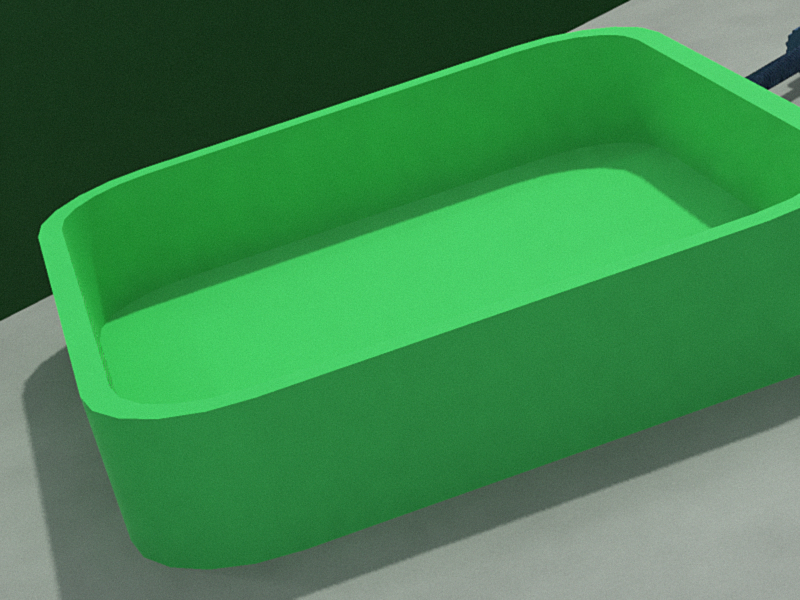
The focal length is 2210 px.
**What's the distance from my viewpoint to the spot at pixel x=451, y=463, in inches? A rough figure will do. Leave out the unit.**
21

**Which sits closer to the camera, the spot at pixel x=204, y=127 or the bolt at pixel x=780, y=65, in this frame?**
bolt at pixel x=780, y=65

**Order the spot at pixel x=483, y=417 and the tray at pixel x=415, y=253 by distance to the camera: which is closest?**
spot at pixel x=483, y=417

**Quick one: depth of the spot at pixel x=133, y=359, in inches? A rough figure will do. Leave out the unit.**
27

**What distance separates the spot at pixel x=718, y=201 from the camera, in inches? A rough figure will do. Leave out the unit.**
26

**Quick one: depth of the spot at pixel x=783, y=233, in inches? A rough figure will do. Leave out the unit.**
21

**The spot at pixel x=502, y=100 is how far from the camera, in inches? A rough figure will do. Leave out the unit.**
29

